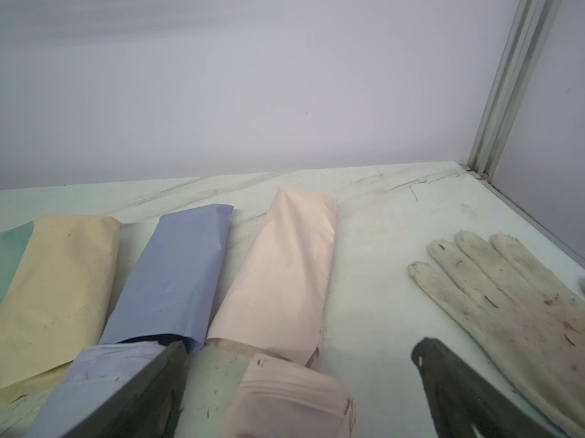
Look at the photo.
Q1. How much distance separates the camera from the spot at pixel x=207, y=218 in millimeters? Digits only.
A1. 282

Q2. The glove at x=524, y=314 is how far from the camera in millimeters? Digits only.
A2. 186

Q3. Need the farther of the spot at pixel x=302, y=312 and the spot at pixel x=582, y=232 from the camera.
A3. spot at pixel x=582, y=232

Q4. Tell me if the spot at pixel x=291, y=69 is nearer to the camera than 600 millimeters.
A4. yes

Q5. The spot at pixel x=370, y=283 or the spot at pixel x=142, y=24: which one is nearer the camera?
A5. spot at pixel x=370, y=283

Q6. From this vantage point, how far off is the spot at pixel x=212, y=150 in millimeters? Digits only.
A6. 441

